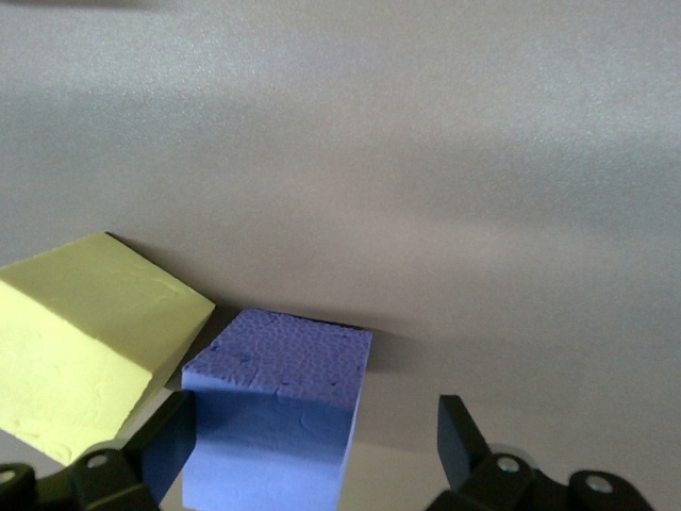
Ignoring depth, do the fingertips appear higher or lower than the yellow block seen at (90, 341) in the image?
Lower.
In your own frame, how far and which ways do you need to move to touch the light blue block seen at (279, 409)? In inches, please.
Left 0.5 inches, up 0.5 inches and back 0.9 inches.
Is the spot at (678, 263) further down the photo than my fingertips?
No.
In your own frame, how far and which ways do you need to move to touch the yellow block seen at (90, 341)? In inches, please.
Left 3.0 inches, up 1.4 inches and back 0.8 inches.
